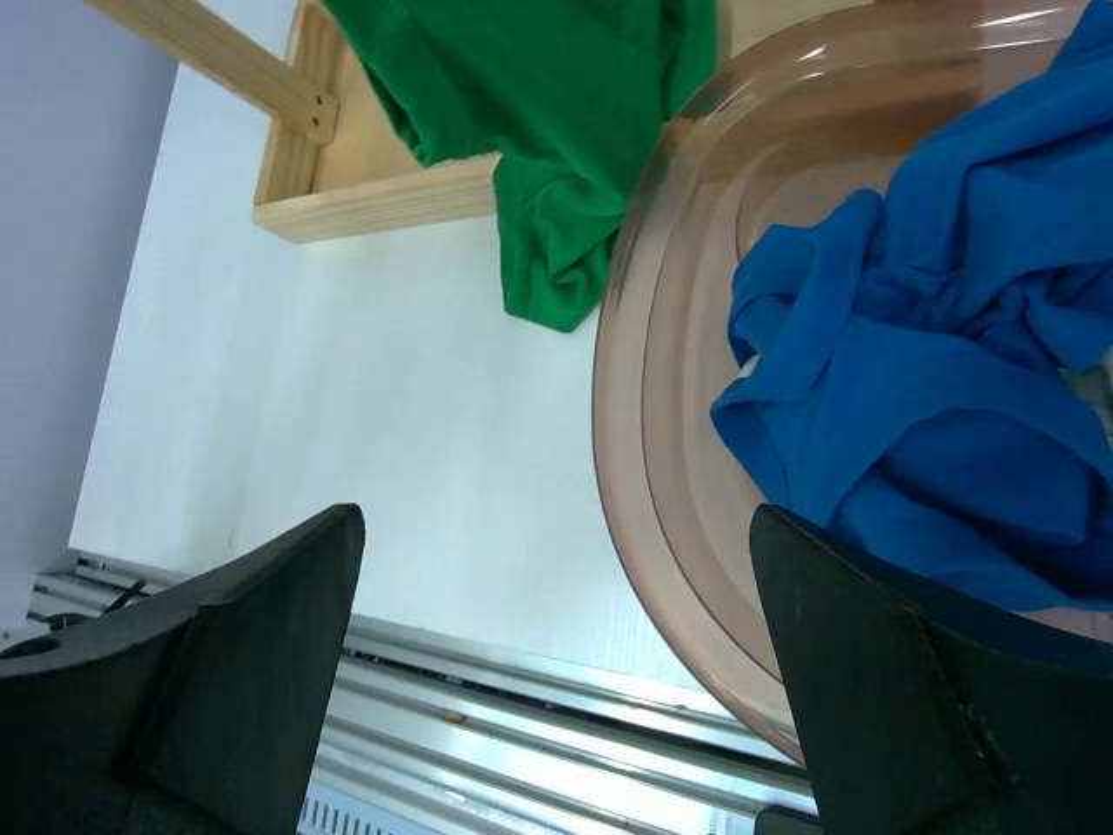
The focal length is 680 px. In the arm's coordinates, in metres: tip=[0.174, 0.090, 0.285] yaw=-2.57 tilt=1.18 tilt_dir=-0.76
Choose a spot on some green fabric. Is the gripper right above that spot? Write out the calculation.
Green fabric: at (566, 86)
Where the gripper would land: (801, 561)
Offset right in the picture ~ -0.054 m
Offset up in the picture ~ 0.212 m
Picture right, in the arm's axes = (cos(yaw), sin(yaw)) = (cos(-2.57), sin(-2.57)) = (-0.841, -0.541)
Picture up, in the arm's axes = (-sin(yaw), cos(yaw)) = (0.541, -0.841)
Move = offset right * picture right + offset up * picture up = -0.054 * (-0.841, -0.541) + 0.212 * (0.541, -0.841) = (0.160, -0.149) m
Goal = tip + move = (0.174, 0.090) + (0.160, -0.149) = (0.334, -0.059) m
Length of the move = sqrt(0.160**2 + (-0.149)**2) = 0.219 m
Lined up (within 0.02 m)? 0.219 >= 0.02, so no
